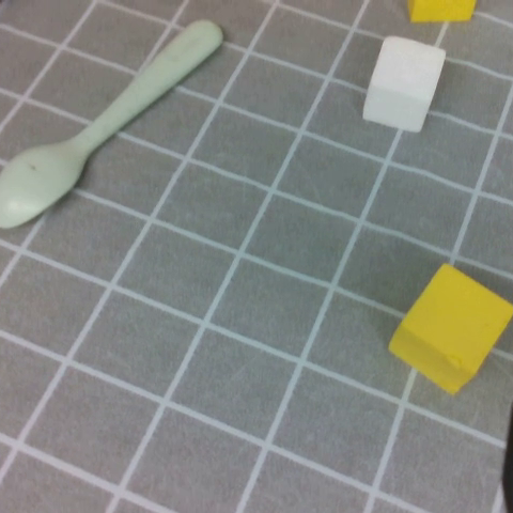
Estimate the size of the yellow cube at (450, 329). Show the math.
Actual size ≈ 4.6 cm
Edge pixels: (422, 372), (480, 285)
Size in the image = √((480 − 422)² + (372 − 285)²) = 105 px
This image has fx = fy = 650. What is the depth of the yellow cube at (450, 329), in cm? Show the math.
Depth = focal length × actual size ÷ size in the image = 650 × 4.6 ÷ 105 = 28.5 cm
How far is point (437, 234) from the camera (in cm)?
31.7
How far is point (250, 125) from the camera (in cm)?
34.2
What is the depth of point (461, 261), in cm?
31.1
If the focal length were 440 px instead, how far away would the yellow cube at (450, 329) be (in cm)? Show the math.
Depth = focal length × actual size ÷ size in the image = 440 × 4.6 ÷ 105 = 19.3 cm
